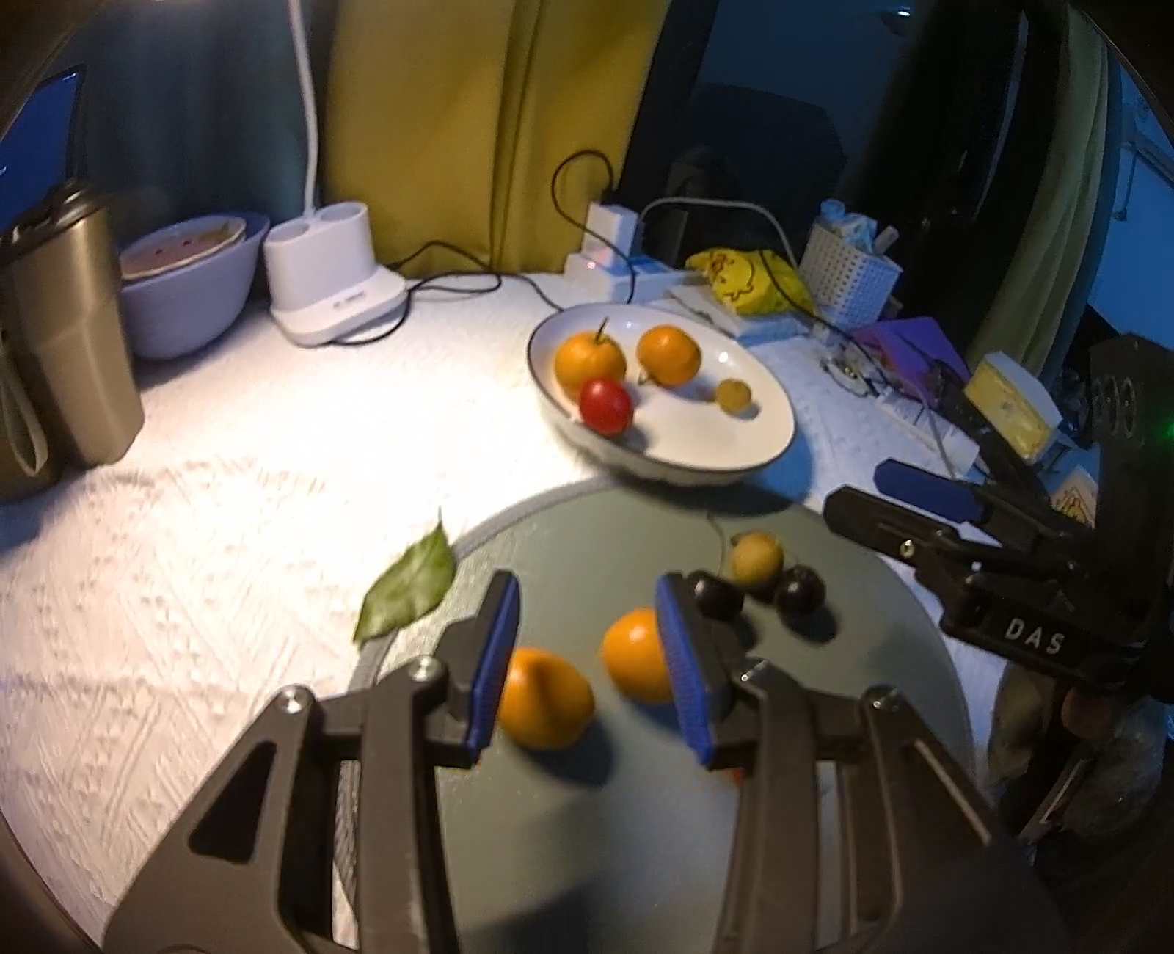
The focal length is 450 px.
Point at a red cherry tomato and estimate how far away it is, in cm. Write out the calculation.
Pixel: (605, 402)
Edges: (580, 407), (633, 407)
Span in the image = 633 - 580 = 53 px
True span ≈ 2.9 cm
Distance from the camera = focal length * true span / span in the image = 450 * 2.9 / 53 = 24.6 cm
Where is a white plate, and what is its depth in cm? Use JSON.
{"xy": [682, 439], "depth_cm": 26.9}
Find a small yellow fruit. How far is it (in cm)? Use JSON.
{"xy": [756, 558], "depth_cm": 19.1}
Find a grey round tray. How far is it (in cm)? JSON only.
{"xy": [596, 846], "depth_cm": 11.5}
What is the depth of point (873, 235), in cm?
41.5
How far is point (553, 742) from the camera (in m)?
0.125
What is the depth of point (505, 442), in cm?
24.4
